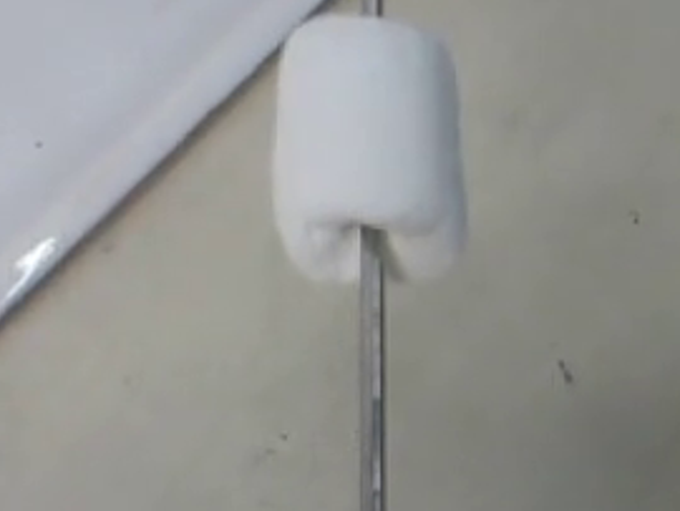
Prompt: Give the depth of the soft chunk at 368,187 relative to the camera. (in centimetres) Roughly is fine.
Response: It's roughly 11 centimetres from the lens.

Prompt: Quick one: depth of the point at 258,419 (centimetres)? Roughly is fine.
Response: It's about 22 centimetres away.

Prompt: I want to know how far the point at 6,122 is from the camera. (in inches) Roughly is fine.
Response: Somewhere near 9 inches.

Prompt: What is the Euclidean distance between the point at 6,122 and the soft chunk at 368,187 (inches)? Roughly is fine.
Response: Approximately 5 inches.

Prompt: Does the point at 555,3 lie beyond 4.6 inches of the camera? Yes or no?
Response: yes

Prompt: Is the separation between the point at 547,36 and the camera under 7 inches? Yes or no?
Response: no

